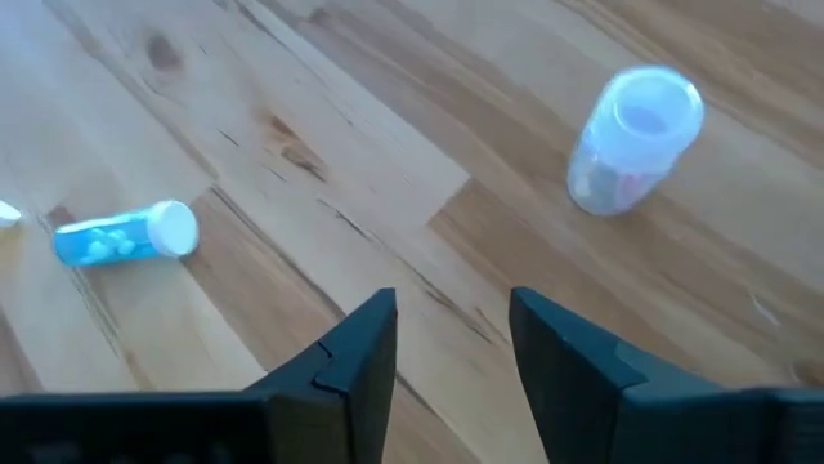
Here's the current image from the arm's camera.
[request] What side-to-side motion aligns the claw with the blue bottle?
(1) left 15.6 centimetres
(2) right 15.6 centimetres
[reply] 1
[request] remaining end effector advance to the blue bottle?
(1) 16.4 centimetres
(2) 9.4 centimetres
(3) 50.2 centimetres
(4) 28.7 centimetres
[reply] 2
